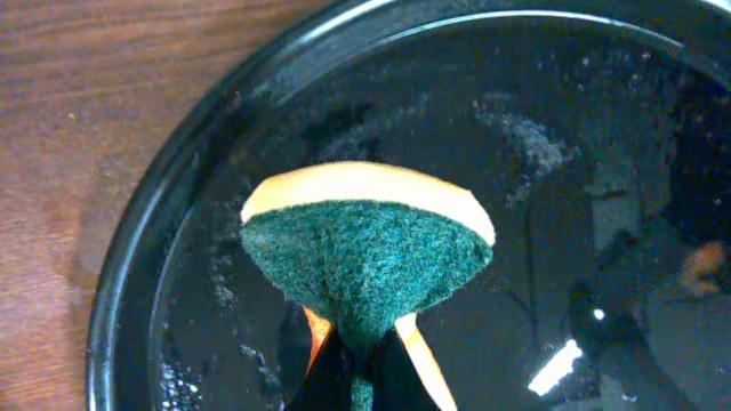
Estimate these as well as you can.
<question>Straight-line distance, the point at (602, 246) to the point at (692, 57) (millimetres)? A rough figure will do.</question>
<answer>89 millimeters.</answer>
<question>In the actual world, the point at (291, 154) is how far from the point at (652, 158) (millimetres)? A rough figure will do.</question>
<answer>161 millimeters.</answer>
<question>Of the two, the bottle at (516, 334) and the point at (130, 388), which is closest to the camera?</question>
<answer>No bottle in view.</answer>
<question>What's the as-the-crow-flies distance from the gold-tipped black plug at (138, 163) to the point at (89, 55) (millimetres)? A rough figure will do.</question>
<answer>No gold-tipped black plug in this image.</answer>
<question>Tell me how far into the scene the green-faced sponge at (368, 257) sits, measured from the camera. Give it in millimetres. A rough figure will do.</question>
<answer>81 millimeters.</answer>
